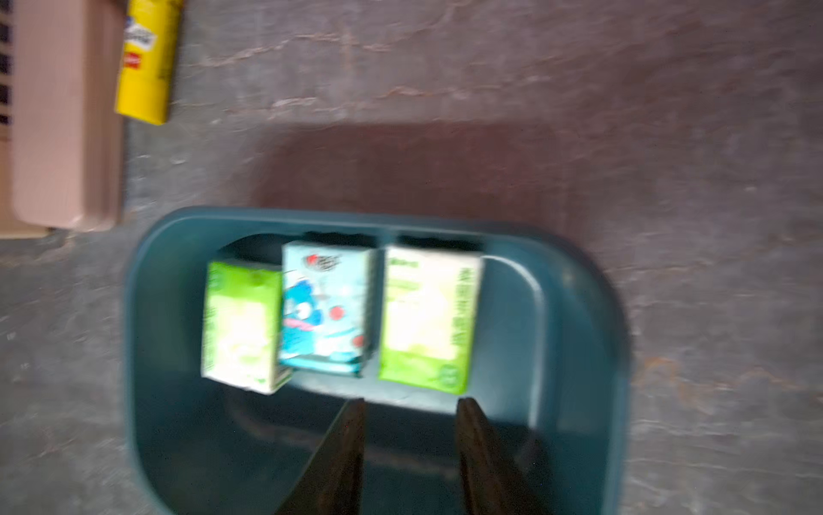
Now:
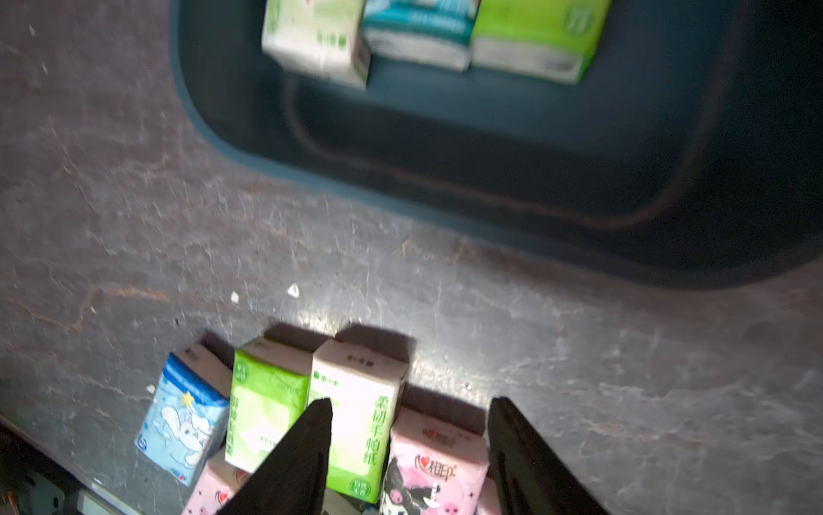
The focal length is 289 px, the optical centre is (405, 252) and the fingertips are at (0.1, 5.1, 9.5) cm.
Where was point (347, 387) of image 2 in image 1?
out of view
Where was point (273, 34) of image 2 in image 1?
[210, 370]
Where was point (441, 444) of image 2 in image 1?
out of view
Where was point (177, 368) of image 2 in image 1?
out of view
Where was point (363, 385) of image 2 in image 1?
out of view
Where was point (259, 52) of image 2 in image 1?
[201, 378]
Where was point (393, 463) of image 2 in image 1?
out of view
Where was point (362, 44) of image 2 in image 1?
[279, 371]
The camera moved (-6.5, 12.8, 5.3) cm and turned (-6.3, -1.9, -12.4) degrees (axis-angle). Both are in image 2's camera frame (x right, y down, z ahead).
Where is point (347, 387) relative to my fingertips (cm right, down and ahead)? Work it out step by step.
Same point in image 1: out of view, so can't triangulate
Depth by eye ≈ 16.1 cm
Right of the camera ≈ -3.2 cm
Down from the camera ≈ 7.0 cm
Offset = (right, down, depth) − fingertips = (-3.2, 7.0, 16.1) − (0.1, 5.1, 9.5) = (-3.3, 1.9, 6.6) cm
If I closed now, would that point be between the fingertips? no
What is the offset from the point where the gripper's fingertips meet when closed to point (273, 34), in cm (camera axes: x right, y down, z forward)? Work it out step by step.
Same point in image 1: (210, 370)
Lens distortion: small, but non-square pixels can throw off triangulation
Depth by eye ≈ 14.5 cm
Right of the camera ≈ -6.7 cm
Down from the camera ≈ -10.2 cm
Offset = (right, down, depth) − fingertips = (-6.7, -10.2, 14.5) − (0.1, 5.1, 9.5) = (-6.8, -15.3, 5.0) cm
If I closed now, would that point be between the fingertips? no
